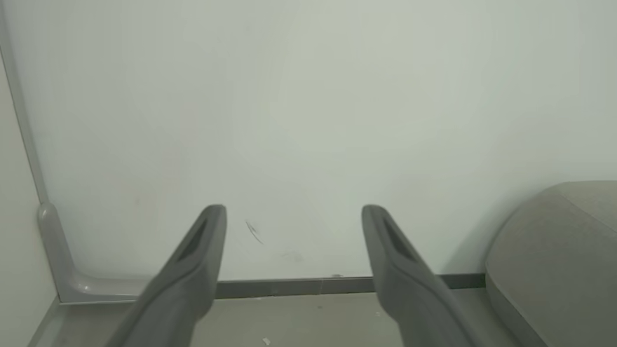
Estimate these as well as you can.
**Question:** Distance from camera to pixel (345, 320) minus distance to pixel (202, 26): what is it?
a) 4 inches b) 9 inches
**Answer:** b) 9 inches

**Question:** What's the camera depth reading for pixel (122, 200)?
a) 23 inches b) 12 inches
**Answer:** a) 23 inches

**Question:** Quick one: depth of pixel (536, 233)?
a) 44 inches b) 24 inches
**Answer:** b) 24 inches

**Question:** Next, the distance between pixel (52, 169) and pixel (19, 203).
a) 1 inch b) 3 inches c) 6 inches d) 2 inches
**Answer:** b) 3 inches

**Question:** Work out how far pixel (228, 186) is from pixel (202, 26).
a) 48 inches b) 5 inches c) 22 inches d) 10 inches
**Answer:** d) 10 inches

**Question:** camera to pixel (52, 169) distance pls
a) 39 inches b) 11 inches c) 21 inches d) 6 inches
**Answer:** c) 21 inches

